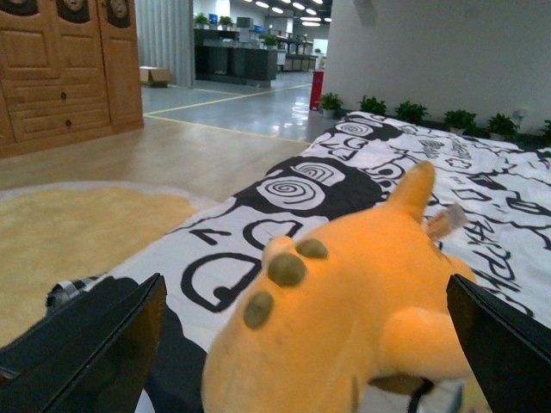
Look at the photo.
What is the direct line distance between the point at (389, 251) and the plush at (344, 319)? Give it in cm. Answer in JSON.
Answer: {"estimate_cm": 7.0}
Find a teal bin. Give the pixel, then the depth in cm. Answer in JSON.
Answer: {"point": null, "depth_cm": null}
